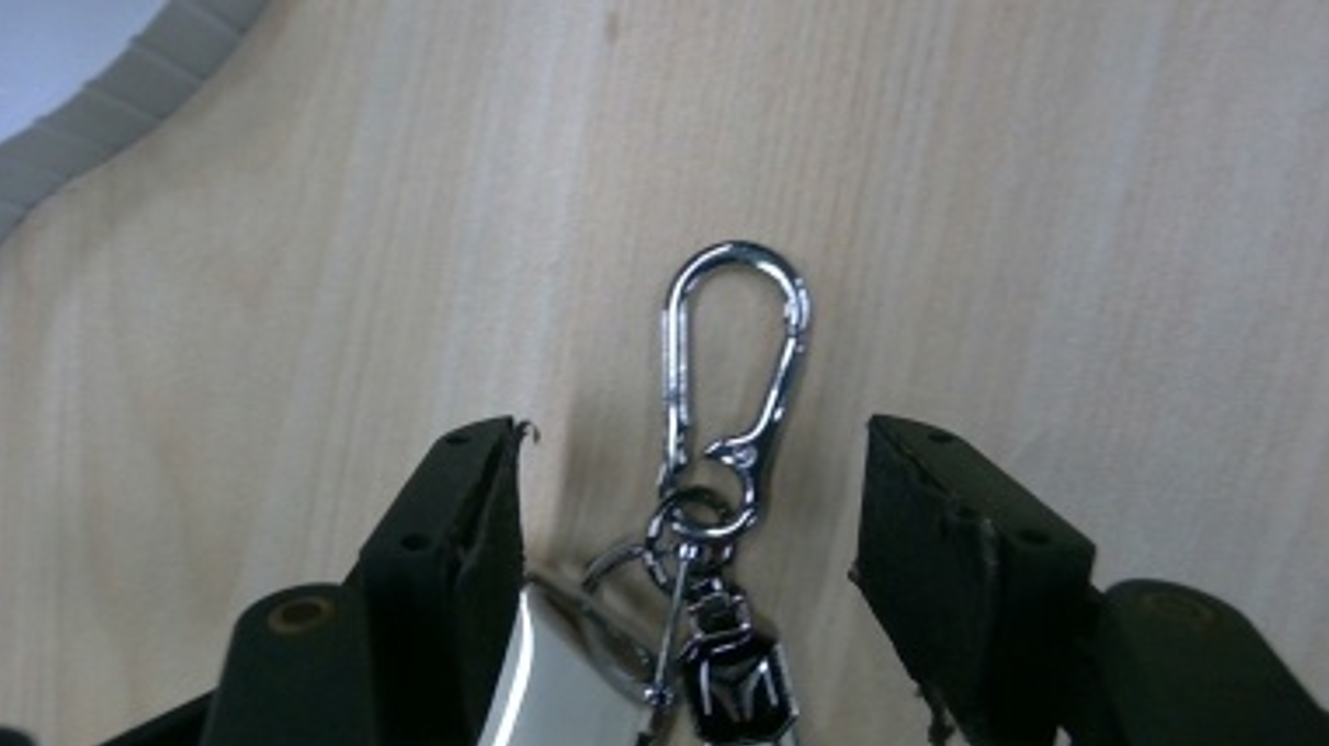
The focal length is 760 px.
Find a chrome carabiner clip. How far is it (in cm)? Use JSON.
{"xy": [744, 451], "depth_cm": 11.9}
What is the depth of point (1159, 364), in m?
0.111
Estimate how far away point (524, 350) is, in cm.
12.4
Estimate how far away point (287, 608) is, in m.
0.068
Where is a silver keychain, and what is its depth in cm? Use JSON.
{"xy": [730, 660], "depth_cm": 11.6}
